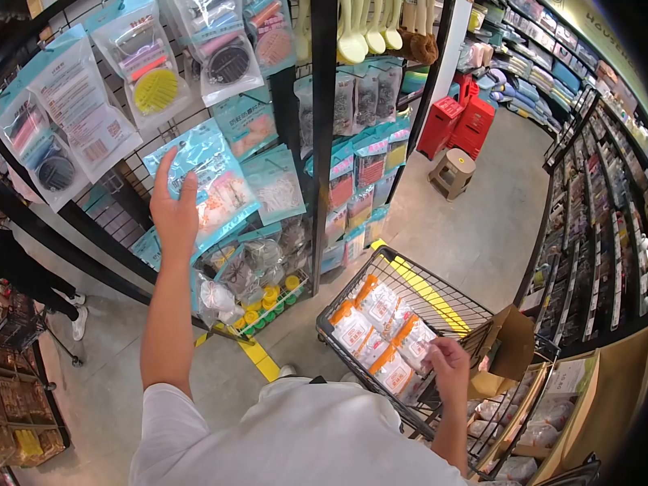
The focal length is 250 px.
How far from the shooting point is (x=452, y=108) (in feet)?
5.251

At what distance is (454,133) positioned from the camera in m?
1.984

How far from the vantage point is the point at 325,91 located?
15.20 inches

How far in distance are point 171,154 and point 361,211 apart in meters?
0.807

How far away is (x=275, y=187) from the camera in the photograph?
0.600 meters

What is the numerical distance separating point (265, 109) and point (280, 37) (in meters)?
0.194

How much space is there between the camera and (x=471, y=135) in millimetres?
1834

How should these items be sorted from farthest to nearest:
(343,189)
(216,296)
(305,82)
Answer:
1. (343,189)
2. (216,296)
3. (305,82)

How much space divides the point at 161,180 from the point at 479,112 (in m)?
2.333

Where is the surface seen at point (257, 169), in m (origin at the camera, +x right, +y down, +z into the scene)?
(-0.154, -0.173, 0.553)

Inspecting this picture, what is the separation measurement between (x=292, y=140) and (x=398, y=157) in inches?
18.12

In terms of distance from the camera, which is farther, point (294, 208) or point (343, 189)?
point (343, 189)

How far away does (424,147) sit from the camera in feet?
6.452

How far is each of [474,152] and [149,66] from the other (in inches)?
98.08

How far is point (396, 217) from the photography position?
5.614 ft

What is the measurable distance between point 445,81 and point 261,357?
2.334 metres

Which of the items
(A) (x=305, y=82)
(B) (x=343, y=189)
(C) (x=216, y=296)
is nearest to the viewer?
(A) (x=305, y=82)

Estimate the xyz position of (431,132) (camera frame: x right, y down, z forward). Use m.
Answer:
(0.925, -0.913, 1.807)

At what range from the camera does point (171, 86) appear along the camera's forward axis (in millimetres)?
234

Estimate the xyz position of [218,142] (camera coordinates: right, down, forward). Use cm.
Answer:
(-15.6, -15.4, 33.0)

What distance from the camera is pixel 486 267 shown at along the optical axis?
5.395ft

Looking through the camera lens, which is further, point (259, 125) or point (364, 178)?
point (364, 178)
